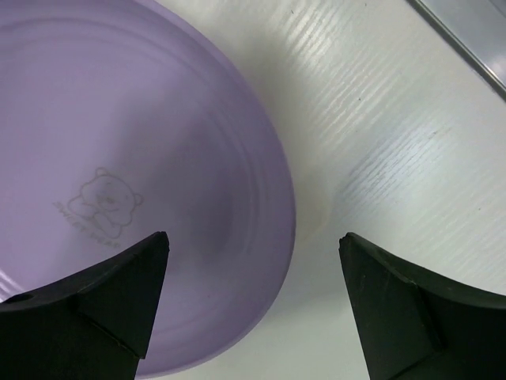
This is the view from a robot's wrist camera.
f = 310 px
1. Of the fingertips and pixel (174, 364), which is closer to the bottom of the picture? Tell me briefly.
Pixel (174, 364) is closer to the bottom edge than the fingertips.
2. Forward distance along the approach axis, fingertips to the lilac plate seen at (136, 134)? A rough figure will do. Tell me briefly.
About 4 centimetres along the axis.
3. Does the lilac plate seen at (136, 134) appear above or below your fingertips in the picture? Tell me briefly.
The lilac plate seen at (136, 134) appears above the fingertips in the picture.
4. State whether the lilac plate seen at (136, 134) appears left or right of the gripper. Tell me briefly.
My answer: left.
